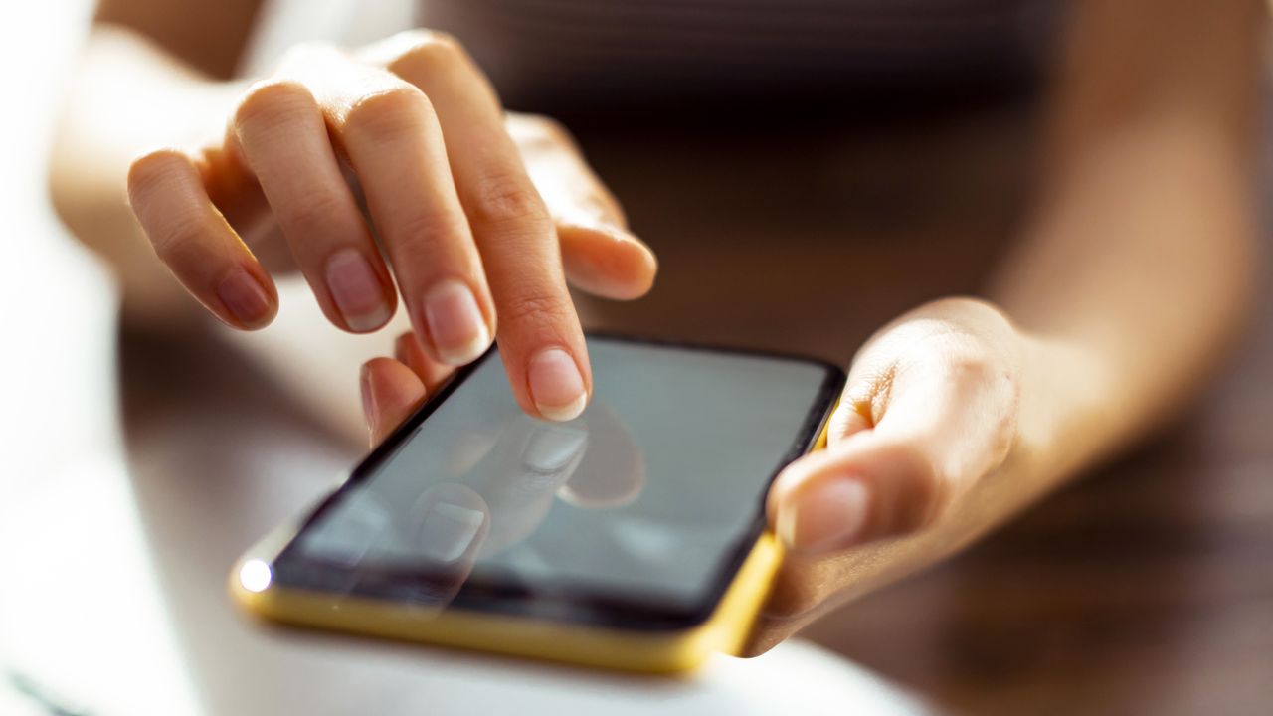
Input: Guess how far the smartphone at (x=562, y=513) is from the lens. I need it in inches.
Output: 9.8 in
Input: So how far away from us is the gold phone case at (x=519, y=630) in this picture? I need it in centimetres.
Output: 22.0 cm
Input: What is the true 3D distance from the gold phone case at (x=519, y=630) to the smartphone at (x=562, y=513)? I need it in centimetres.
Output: 3.1 cm
